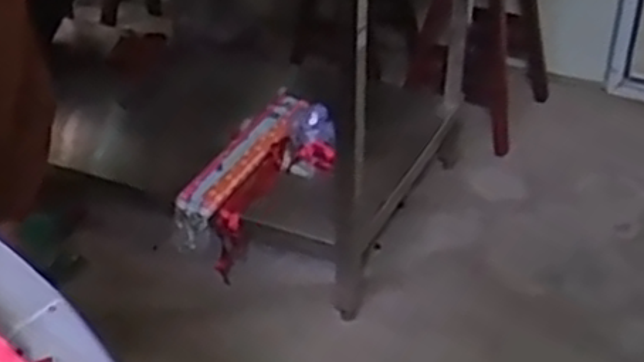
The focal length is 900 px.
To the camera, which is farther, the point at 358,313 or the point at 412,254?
the point at 412,254

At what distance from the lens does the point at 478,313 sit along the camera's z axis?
199.3cm

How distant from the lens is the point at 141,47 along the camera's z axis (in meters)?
2.321

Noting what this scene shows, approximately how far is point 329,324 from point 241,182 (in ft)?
1.132

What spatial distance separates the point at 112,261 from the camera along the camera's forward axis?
75.03 inches

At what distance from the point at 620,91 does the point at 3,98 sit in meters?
1.728

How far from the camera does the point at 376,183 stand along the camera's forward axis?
80.49 inches

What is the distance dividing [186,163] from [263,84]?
270 millimetres

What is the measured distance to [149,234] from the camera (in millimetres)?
1921

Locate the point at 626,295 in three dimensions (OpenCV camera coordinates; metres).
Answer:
(0.640, 0.242, 1.902)

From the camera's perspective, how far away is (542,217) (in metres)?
2.181

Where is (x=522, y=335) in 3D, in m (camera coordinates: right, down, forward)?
(0.432, 0.333, 1.941)

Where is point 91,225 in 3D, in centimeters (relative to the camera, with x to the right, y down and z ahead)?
(-49.3, 9.4, 191.4)

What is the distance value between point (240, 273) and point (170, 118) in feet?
1.591

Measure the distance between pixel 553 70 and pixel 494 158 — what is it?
0.381 meters

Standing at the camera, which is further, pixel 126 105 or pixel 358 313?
pixel 126 105

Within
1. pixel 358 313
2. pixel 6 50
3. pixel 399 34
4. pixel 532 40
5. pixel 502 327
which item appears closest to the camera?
pixel 6 50

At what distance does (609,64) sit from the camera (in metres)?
2.519

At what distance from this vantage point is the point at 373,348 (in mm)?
1689

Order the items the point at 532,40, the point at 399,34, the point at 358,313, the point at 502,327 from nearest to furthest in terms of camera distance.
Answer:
the point at 358,313 < the point at 502,327 < the point at 532,40 < the point at 399,34

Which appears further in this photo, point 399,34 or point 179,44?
point 399,34

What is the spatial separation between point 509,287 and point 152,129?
3.011 ft

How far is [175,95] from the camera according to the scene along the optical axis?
82.28 inches
